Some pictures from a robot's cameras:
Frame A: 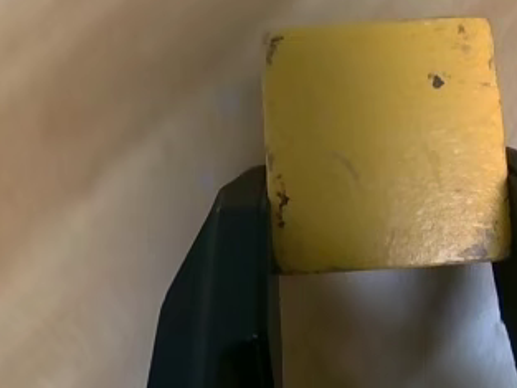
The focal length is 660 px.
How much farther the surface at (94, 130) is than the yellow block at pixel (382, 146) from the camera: 5 cm.
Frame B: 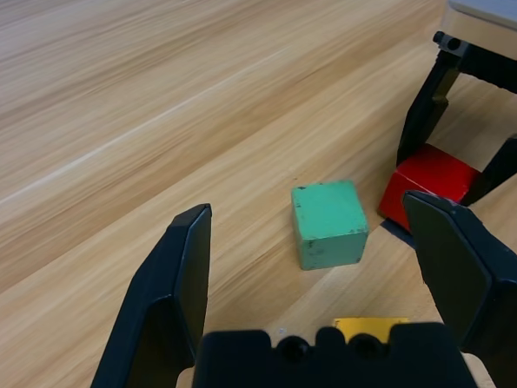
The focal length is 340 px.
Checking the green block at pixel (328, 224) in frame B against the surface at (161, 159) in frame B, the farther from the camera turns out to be the surface at (161, 159) in frame B.
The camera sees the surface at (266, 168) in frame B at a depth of 28 cm.
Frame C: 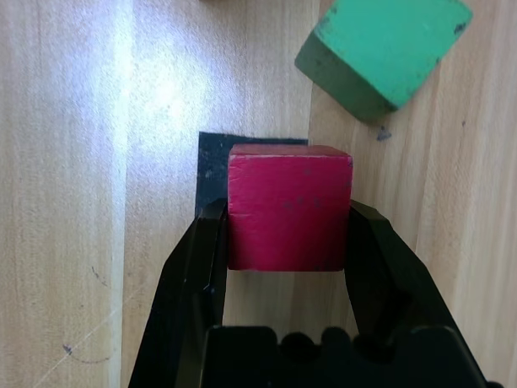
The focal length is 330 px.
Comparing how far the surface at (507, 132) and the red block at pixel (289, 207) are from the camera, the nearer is the red block at pixel (289, 207).
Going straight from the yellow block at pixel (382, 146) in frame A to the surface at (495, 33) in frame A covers 6 cm.
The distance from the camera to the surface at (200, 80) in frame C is 15 cm.
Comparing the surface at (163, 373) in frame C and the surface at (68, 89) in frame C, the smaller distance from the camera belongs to the surface at (163, 373) in frame C.
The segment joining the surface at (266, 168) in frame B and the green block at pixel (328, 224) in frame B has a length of 10 cm.
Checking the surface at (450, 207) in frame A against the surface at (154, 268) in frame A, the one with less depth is the surface at (450, 207) in frame A.
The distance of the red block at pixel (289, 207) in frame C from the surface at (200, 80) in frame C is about 8 cm.
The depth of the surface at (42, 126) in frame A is 16 cm.
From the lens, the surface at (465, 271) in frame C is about 16 cm away.
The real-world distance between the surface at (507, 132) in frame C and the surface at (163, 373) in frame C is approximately 18 cm.
